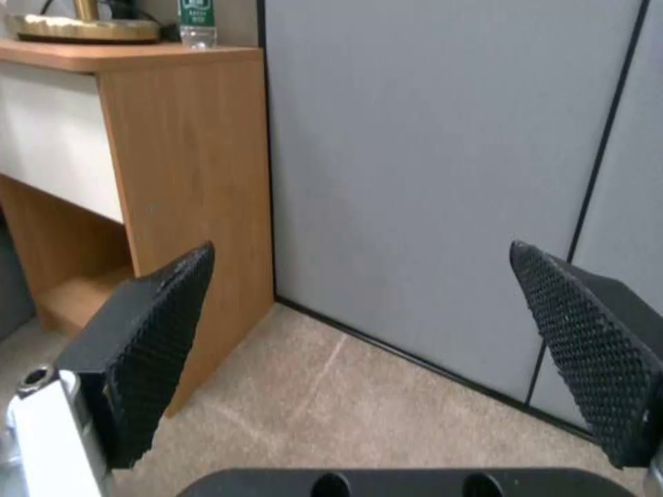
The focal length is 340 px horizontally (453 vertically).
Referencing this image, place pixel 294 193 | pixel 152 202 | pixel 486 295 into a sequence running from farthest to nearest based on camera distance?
pixel 294 193 > pixel 486 295 > pixel 152 202

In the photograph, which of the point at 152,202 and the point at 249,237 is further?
the point at 249,237

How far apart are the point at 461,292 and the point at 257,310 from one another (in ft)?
1.447

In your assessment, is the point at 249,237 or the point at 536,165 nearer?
the point at 536,165

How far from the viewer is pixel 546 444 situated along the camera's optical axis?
57.2 centimetres

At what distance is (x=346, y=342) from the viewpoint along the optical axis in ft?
2.434

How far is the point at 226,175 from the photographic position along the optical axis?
608 millimetres

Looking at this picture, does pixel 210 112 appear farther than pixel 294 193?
No

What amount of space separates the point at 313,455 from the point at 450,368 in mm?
301

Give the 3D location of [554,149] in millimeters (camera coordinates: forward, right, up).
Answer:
(474, 318, 106)

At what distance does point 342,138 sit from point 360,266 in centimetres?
19.7

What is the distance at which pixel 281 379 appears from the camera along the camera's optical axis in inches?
25.92

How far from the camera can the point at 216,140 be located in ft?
1.870

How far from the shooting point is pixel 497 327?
593 mm

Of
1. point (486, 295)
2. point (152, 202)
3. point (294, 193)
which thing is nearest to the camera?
point (152, 202)

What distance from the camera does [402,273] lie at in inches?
25.48

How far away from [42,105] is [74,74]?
10.2 centimetres

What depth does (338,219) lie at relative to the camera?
0.678 meters

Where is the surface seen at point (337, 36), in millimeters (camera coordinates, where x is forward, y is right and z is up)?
(566, 9, 270)

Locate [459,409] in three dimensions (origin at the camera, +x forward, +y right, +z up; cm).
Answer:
(62.1, 23.8, -22.6)

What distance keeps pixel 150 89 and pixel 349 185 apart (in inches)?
13.68

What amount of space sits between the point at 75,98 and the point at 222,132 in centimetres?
20.7

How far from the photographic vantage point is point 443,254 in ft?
1.958
